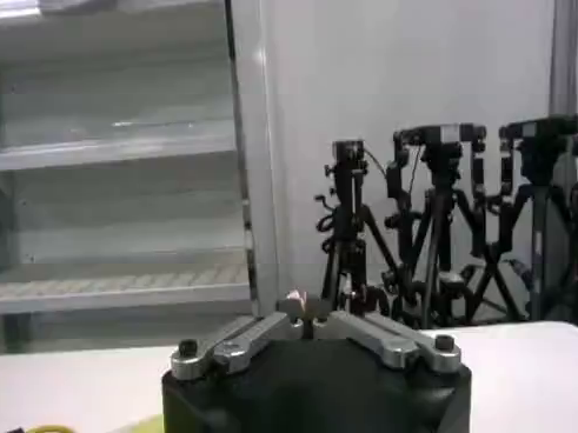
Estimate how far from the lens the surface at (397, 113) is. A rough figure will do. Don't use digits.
One hundred forty-five centimetres

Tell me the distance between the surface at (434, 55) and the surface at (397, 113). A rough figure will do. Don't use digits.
Twenty-five centimetres

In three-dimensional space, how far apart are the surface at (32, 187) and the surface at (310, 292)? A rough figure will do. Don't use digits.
One hundred four centimetres

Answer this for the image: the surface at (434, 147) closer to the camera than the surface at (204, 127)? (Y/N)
Y

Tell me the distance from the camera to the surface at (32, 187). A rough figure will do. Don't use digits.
One hundred thirty-four centimetres

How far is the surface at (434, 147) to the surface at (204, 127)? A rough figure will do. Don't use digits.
Seventy-three centimetres

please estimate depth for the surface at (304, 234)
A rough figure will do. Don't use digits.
One hundred forty-nine centimetres

